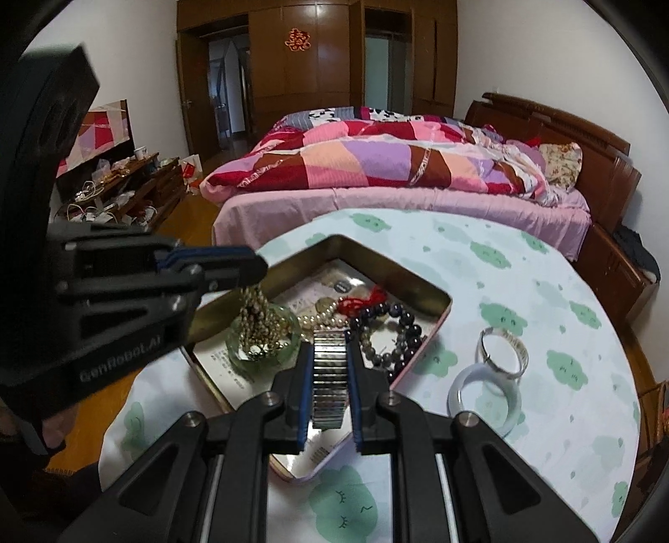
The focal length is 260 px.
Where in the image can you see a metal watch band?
(329, 376)

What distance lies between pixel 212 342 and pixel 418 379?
0.611ft

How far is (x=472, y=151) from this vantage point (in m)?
0.989

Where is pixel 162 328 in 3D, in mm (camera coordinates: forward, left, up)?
(71, 54, -14)

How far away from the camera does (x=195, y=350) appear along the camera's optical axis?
199 mm

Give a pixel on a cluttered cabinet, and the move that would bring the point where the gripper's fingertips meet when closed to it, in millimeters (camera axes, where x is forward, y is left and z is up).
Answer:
(121,192), offset (1126, 1417, 674)

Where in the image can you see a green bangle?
[288, 326]

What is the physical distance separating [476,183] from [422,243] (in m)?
0.808

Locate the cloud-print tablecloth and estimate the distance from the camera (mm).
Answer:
(522, 292), 266 mm

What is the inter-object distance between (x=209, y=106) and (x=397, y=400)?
167.75 inches

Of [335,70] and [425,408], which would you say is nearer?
[425,408]

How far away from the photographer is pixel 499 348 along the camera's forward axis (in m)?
0.214

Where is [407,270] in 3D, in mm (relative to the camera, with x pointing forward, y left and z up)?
(237, -78, 14)

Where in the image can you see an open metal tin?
(443, 309)

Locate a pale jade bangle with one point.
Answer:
(485, 395)

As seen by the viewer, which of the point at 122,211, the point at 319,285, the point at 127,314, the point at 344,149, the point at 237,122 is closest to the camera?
the point at 127,314

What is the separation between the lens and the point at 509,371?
193mm

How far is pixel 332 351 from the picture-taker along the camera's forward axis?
4.49 inches

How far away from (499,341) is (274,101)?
3.376 meters

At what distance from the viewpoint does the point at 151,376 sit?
0.625 feet

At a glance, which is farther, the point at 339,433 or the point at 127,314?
the point at 339,433

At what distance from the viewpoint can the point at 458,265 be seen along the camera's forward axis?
1.016ft

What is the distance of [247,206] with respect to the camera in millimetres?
809
